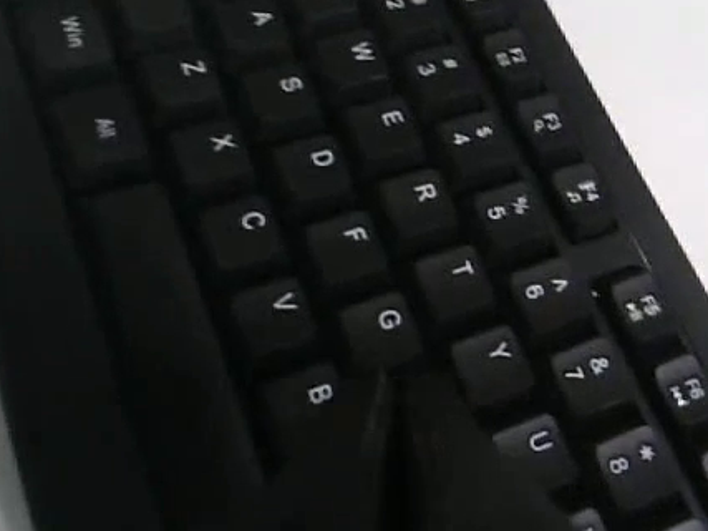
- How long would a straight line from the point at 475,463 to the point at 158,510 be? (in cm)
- Taking depth into account, the point at 475,463 and the point at 158,510 are 8.1 cm apart.
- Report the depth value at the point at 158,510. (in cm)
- The camera sees the point at 158,510 at a depth of 14.9 cm.
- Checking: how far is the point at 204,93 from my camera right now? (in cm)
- From the lens, the point at 204,93 is about 17.7 cm away.
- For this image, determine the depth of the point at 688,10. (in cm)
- The range from the camera to the point at 688,10 is 23.9 cm.
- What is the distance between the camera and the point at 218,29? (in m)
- Measured from the camera, the point at 218,29 is 0.183 m away.
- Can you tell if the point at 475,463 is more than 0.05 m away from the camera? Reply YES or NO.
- YES
